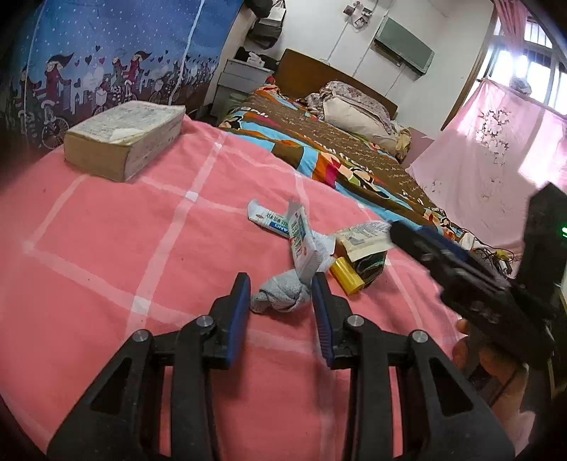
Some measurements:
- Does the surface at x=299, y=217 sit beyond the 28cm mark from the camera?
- No.
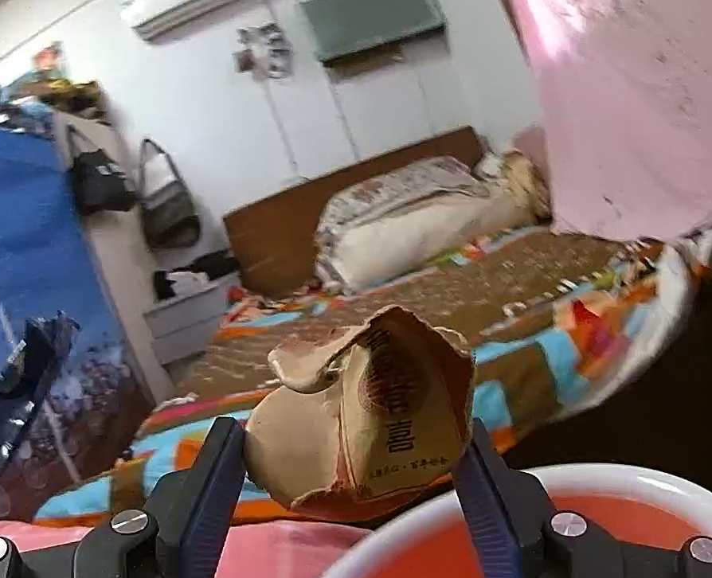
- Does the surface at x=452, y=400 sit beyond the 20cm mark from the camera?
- No.
